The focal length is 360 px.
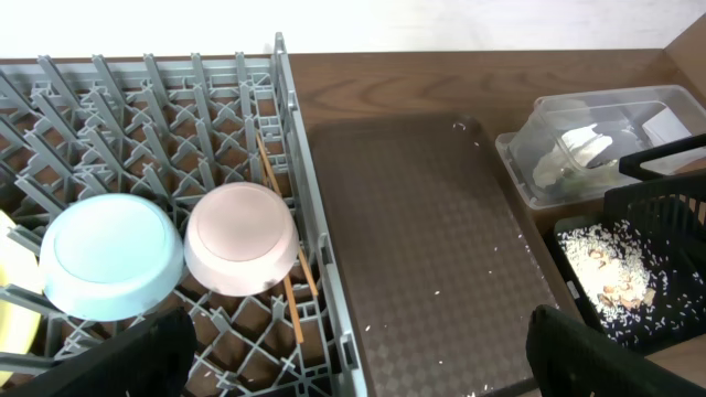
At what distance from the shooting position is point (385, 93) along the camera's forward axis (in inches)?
23.66

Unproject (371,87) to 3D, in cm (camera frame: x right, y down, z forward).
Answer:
(2.6, -18.7, 60.1)

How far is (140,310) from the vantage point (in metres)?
0.326

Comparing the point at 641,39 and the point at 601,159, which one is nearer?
the point at 601,159

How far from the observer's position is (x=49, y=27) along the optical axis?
0.466m

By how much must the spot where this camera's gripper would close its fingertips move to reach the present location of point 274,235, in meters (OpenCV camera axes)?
(-0.078, 0.002, 0.253)

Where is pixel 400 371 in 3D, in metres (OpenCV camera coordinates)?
(0.050, 0.192, 0.397)

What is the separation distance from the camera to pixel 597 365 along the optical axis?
69 mm

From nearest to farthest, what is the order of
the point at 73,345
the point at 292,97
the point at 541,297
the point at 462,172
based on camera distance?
the point at 73,345
the point at 292,97
the point at 541,297
the point at 462,172

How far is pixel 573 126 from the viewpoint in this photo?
63.5 centimetres

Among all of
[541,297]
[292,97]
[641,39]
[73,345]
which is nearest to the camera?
[73,345]

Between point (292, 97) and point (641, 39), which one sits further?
point (641, 39)

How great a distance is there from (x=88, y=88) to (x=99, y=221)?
27.2 cm

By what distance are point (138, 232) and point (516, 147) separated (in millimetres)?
529

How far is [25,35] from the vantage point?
46.8 cm

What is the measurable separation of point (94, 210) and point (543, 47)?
0.822 m

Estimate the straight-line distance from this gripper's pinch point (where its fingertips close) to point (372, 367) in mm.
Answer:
335

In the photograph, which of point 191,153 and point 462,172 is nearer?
point 191,153

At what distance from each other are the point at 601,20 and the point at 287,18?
62.9cm

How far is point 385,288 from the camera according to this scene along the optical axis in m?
0.438

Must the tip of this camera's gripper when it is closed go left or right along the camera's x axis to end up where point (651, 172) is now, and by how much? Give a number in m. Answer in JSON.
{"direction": "right", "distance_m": 0.261}

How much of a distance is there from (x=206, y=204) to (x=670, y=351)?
611 millimetres

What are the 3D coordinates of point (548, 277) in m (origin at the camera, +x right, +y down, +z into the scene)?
(0.264, 0.107, 0.487)

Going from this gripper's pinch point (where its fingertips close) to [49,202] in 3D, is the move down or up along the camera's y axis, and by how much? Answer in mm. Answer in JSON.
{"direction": "up", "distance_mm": 30}

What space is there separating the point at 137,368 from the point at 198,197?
1.274ft

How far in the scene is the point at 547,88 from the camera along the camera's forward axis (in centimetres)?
69.0

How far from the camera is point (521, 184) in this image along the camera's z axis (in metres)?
0.554
